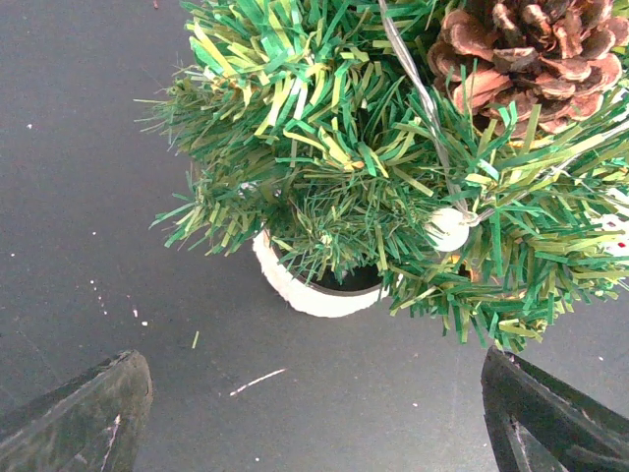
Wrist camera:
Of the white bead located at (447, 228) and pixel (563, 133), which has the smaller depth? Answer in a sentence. The closer one is pixel (563, 133).
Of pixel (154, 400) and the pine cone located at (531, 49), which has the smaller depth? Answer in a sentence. The closer one is the pine cone located at (531, 49).
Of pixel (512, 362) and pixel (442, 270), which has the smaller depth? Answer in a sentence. The closer one is pixel (512, 362).
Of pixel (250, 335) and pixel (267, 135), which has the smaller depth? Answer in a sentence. The closer one is pixel (267, 135).
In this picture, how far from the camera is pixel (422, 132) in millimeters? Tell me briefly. Around 96mm.
